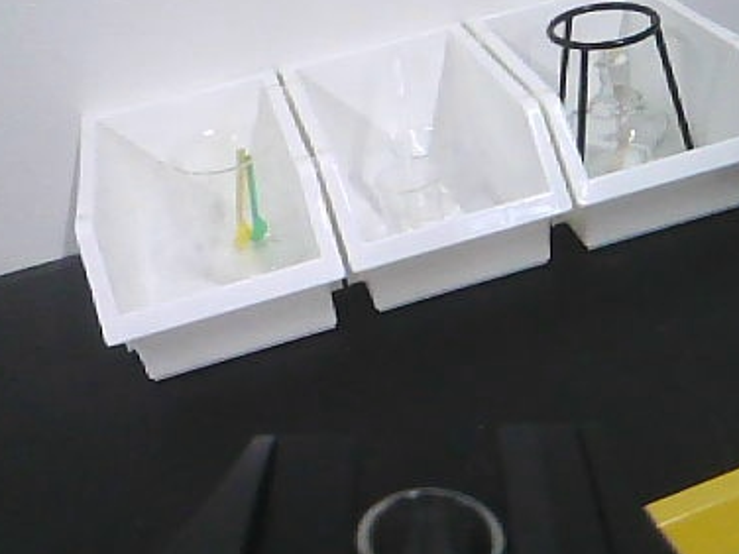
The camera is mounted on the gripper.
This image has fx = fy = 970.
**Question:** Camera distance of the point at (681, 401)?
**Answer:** Its depth is about 55.2 cm.

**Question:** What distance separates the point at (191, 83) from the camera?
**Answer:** Approximately 77.9 cm.

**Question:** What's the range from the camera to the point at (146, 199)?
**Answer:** 77.1 cm.

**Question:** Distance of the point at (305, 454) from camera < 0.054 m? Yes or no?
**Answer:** No

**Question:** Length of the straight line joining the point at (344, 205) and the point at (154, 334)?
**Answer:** Close to 14.6 cm.

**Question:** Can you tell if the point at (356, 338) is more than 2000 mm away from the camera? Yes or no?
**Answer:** No

